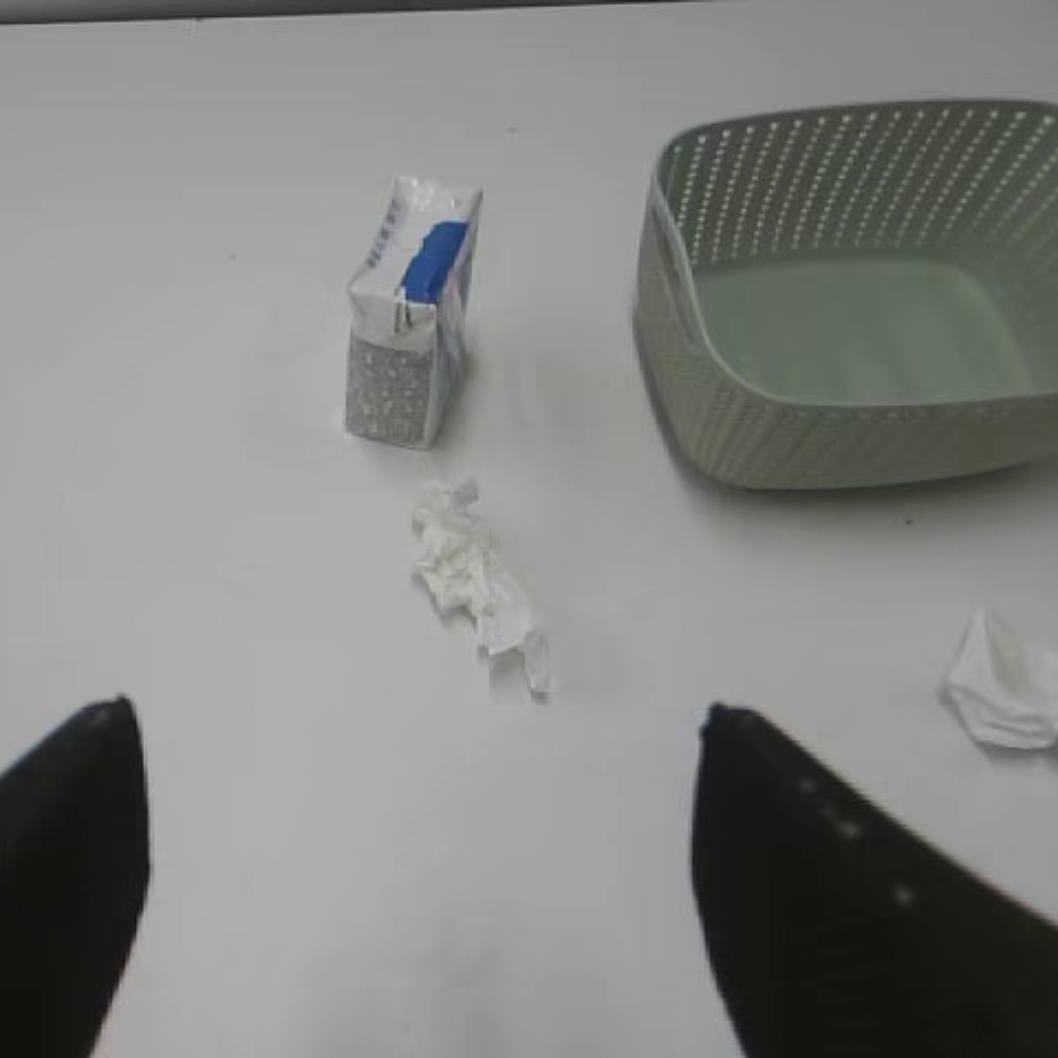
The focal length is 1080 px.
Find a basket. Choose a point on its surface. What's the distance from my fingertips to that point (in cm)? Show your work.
Where the fingertips would meet: pixel (420, 790), depth ≈ 12.0 cm
Basket: pixel (814, 243), depth ≈ 53.7 cm
Ahead = object depth - fingertip depth = 53.7 - 12.0 = 41.7 cm
Right of the fingertips ≈ 20.2 cm
Down from the fingertips ≈ -15.8 cm
Total distance = √(ahead² + right² + down²) = √(41.7² + 20.2² + (-15.8)²) = 49.0 cm
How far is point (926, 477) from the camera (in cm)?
46.4
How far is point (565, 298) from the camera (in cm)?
53.5
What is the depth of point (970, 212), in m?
0.523
